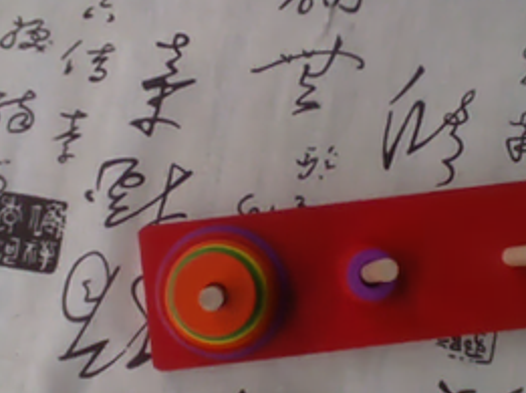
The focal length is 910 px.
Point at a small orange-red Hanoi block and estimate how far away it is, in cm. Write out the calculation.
Position in the image: (260, 295)
Edges: (359, 202), (376, 342)
Span in pixels = √((376 − 359)² + (342 − 202)²) = 141 px
Actual span ≈ 5.6 cm
Depth = focal length × actual span ÷ span in pixels = 910 × 5.6 ÷ 141 = 36.1 cm
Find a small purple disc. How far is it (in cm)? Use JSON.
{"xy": [369, 291], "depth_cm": 34.6}
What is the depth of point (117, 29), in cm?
37.7
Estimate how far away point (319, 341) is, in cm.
36.1
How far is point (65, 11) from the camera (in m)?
0.38
